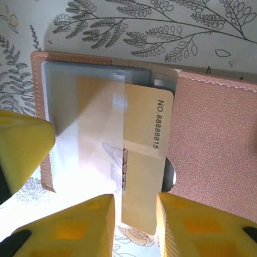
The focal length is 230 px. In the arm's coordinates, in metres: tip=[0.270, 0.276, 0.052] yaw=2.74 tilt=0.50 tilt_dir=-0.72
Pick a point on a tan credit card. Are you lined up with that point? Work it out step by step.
Tan credit card: at (140, 136)
Going straight down, the gripper lands at: (158, 175)
Offset right in the image ≈ -0.010 m
Offset up in the image ≈ 0.020 m
Image right, in the arm's axes = (cos(yaw), sin(yaw)) = (cos(2.74), sin(2.74)) = (-0.920, 0.391)
Image up, in the arm's axes = (-sin(yaw), cos(yaw)) = (-0.391, -0.920)
Move = offset right × image right + offset up × image up = -0.010 × (-0.920, 0.391) + 0.020 × (-0.391, -0.920) = (0.001, -0.022) m
Goal = tip + move = (0.270, 0.276) + (0.001, -0.022) = (0.271, 0.254) m
Length of the move = √(0.001² + (-0.022)²) = 0.022 m
Lined up (within 0.02 m)? 0.022 ≥ 0.02, so no
